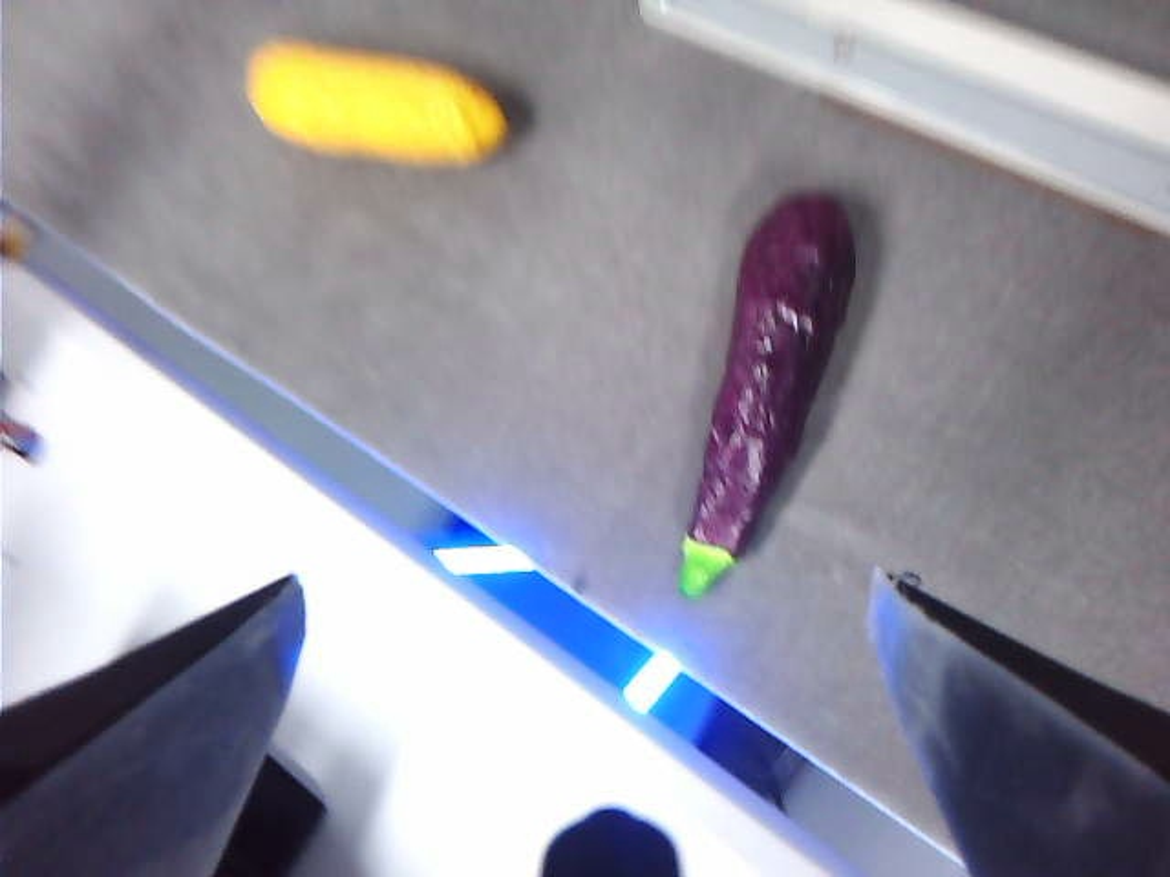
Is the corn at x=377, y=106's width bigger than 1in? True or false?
true
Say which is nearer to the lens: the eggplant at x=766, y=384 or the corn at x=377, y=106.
I'd say the eggplant.
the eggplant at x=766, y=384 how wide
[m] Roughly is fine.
My estimate is 0.04m.
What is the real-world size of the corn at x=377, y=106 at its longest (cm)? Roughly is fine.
Roughly 13cm.
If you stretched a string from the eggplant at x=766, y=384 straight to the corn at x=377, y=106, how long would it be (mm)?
Estimated: 212mm.
